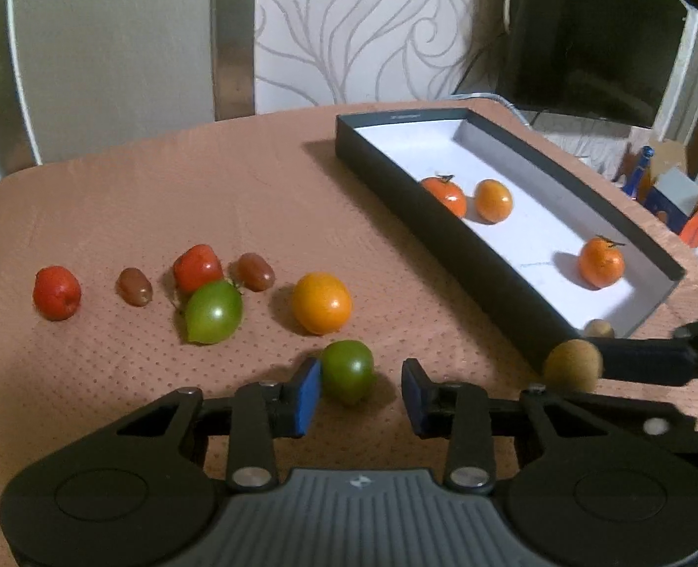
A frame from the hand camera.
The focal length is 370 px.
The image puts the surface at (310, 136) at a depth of 382 millimeters.
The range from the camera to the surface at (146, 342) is 182 millimeters.
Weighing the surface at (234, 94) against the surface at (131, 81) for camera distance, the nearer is the surface at (131, 81).
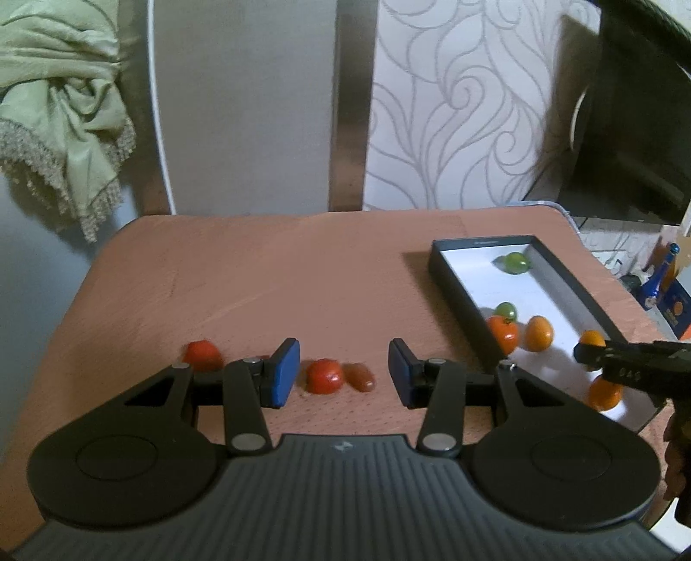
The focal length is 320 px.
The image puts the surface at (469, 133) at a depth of 555 millimeters.
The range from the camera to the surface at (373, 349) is 294 millimeters.
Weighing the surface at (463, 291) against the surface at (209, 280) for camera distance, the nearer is the surface at (463, 291).
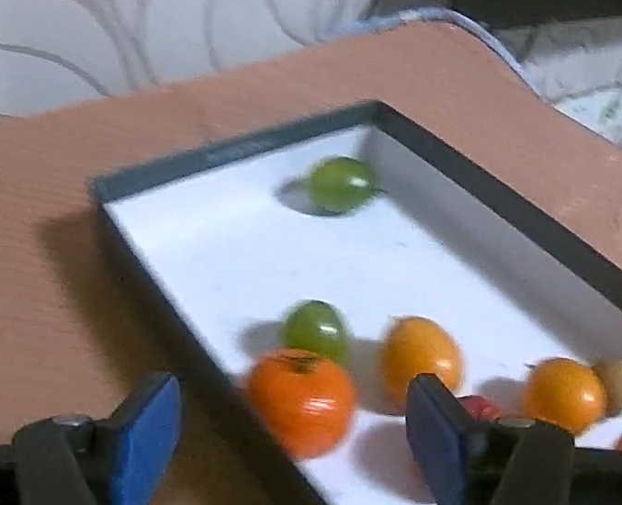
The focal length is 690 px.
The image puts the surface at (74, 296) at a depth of 297 millimeters.
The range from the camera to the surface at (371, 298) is 313 millimeters.
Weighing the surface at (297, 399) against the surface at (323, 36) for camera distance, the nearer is the surface at (297, 399).
